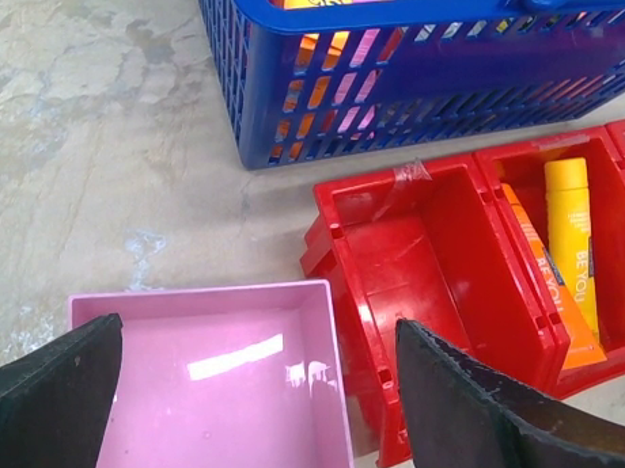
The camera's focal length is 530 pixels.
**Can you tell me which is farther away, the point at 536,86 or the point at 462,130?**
the point at 462,130

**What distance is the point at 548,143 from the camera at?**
39.1cm

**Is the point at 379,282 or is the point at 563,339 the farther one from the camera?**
the point at 379,282

